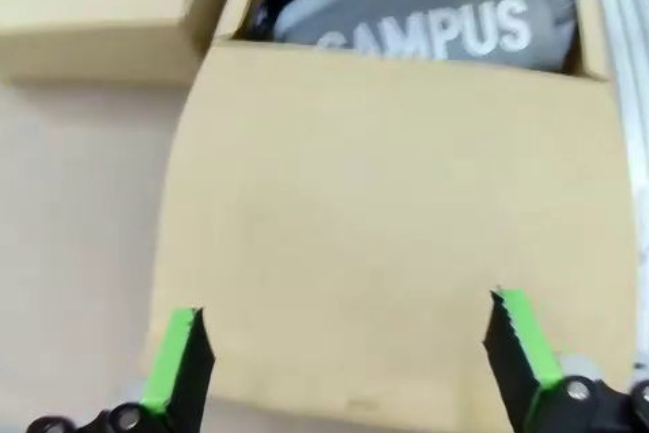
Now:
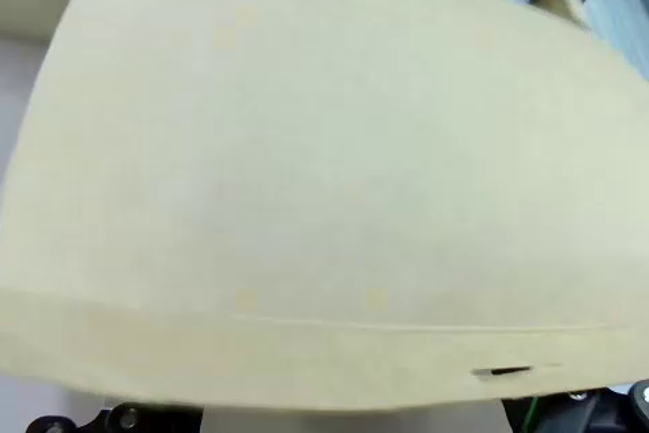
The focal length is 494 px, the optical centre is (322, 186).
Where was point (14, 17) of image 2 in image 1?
[155, 78]
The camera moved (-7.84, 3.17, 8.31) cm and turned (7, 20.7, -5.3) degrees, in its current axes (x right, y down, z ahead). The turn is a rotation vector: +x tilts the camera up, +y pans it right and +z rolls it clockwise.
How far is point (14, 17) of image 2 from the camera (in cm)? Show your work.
In image 1: (155, 78)
Lens distortion: too large to triangulate
Depth by eye ≈ 22.3 cm
